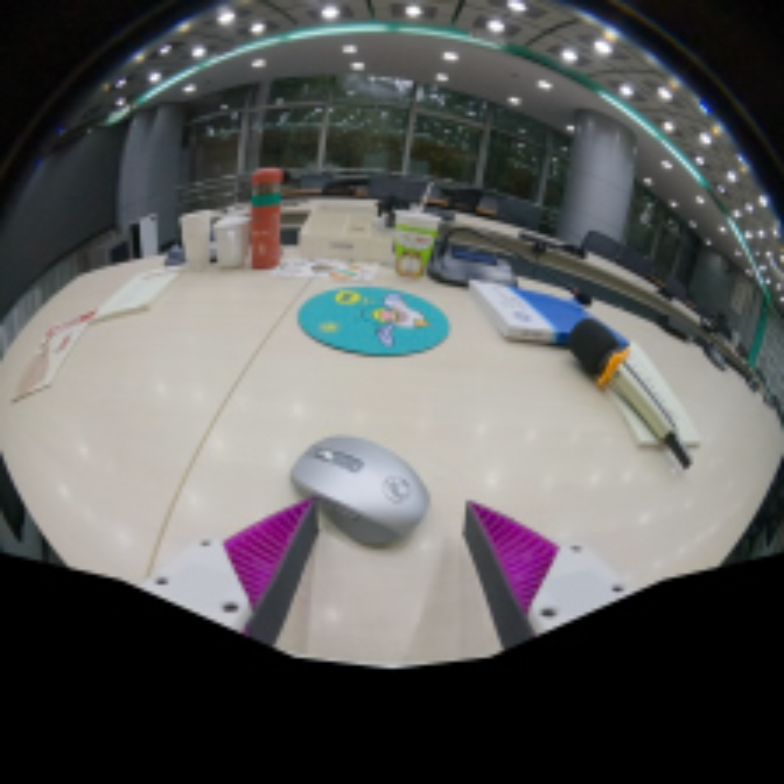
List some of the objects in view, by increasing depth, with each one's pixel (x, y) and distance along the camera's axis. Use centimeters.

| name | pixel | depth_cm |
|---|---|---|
| silver computer mouse | [365, 488] | 18.5 |
| black microphone | [600, 351] | 35.3 |
| teal round mouse pad | [365, 320] | 42.0 |
| red bottle | [267, 180] | 45.9 |
| blue and white box | [516, 313] | 46.2 |
| white cup | [194, 229] | 50.2 |
| green and white cup | [414, 232] | 50.5 |
| white cup | [229, 232] | 50.7 |
| white paper | [292, 264] | 60.6 |

